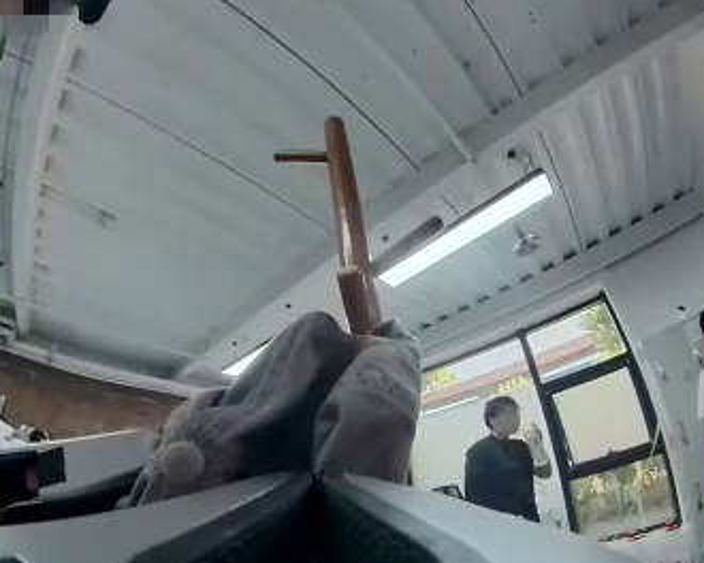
Which of these two is further from the camera: the surface at <97, 212>, the surface at <69, 344>?
That's the surface at <69, 344>.
in the picture how much farther away the surface at <457, 331> is than the surface at <568, 423>
In m, please.
The surface at <457, 331> sits 0.83m further back.
Along the viewing direction, how far away is the surface at <419, 470> in m?
Around 3.32m.
I need to know which is nearer the camera, the surface at <564, 167> or the surface at <184, 158>.
That would be the surface at <184, 158>.
